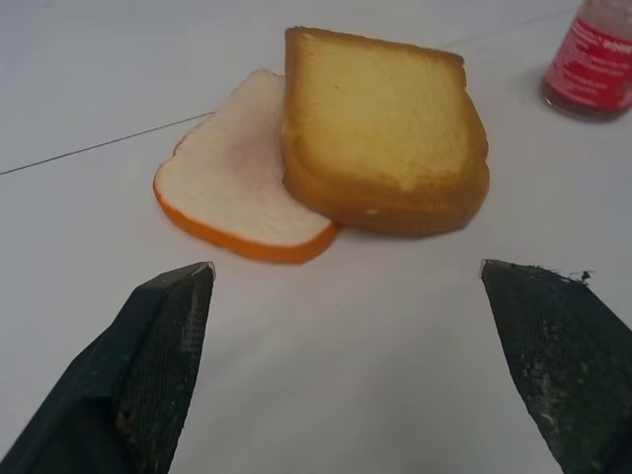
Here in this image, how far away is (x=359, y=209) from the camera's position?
172 mm

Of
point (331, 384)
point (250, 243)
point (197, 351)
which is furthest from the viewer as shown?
point (250, 243)

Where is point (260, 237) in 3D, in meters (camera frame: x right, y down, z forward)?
(-0.024, -0.003, 0.170)

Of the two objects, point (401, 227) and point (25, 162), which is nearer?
point (401, 227)

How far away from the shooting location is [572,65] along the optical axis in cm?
23.8

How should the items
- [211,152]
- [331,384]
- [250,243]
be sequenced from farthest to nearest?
[211,152] > [250,243] > [331,384]

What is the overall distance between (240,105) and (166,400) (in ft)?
0.650

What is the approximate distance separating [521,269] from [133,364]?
0.078m

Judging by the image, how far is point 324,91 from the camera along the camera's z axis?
0.663 ft

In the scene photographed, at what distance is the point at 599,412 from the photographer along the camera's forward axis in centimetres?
6.1

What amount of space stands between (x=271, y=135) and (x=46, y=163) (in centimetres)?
12.3

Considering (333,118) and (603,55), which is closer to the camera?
(333,118)

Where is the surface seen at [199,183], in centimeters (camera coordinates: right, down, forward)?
(-5.6, -2.9, 19.0)

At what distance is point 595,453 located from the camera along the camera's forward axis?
0.204ft

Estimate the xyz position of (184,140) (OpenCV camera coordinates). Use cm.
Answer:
(-7.1, -5.6, 21.1)

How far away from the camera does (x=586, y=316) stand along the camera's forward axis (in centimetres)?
6.6

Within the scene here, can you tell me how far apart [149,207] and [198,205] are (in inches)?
1.22

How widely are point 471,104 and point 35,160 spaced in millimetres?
246

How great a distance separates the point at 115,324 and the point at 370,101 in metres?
0.176

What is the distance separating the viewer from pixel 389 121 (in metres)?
0.198

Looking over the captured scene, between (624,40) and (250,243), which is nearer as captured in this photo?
(250,243)

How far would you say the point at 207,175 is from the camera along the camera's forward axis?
0.635ft

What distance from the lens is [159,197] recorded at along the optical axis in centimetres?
18.4
